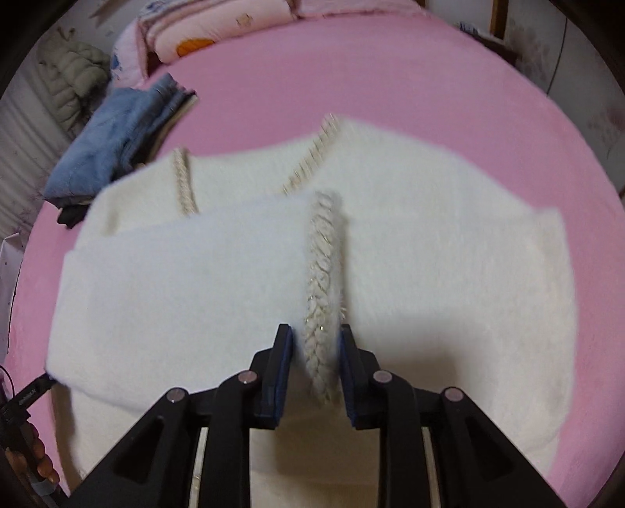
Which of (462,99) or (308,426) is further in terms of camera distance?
(462,99)

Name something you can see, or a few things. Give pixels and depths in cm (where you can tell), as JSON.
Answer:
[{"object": "grey padded jacket", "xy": [70, 81]}, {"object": "white sweater", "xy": [449, 254], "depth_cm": 15.1}, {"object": "bed cover", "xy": [351, 58]}]

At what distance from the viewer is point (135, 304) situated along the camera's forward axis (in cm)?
17.1

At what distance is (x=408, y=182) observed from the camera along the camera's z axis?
17.7cm

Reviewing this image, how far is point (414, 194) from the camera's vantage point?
17.3 centimetres

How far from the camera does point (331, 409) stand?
12.3 centimetres

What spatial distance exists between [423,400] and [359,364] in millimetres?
29

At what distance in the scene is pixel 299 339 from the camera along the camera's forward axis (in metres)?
0.127

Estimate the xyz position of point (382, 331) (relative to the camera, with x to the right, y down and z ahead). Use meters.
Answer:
(0.043, 0.038, 0.141)

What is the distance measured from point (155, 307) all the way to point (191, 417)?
141 mm

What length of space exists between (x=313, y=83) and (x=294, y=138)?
0.503ft

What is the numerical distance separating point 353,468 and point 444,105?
40.0 centimetres

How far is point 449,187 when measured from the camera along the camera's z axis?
0.171 m

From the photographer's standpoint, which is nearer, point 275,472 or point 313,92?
point 275,472

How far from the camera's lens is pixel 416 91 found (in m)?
0.250

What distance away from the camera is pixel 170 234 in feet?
0.631

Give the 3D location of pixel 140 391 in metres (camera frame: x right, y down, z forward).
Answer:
(-0.142, 0.101, 0.139)

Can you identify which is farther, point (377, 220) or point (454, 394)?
point (377, 220)
